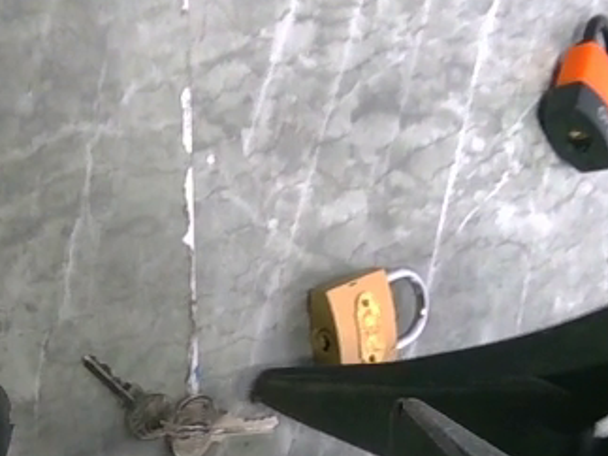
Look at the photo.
**Once the image is turned upside down by a half-turn rotation, is the key at [147, 407] on the left or right of the padlock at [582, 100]?**
right

**Which side of the key at [147, 407], right or left as the camera sees it, would you poke so that it slides closer to the padlock?**
left

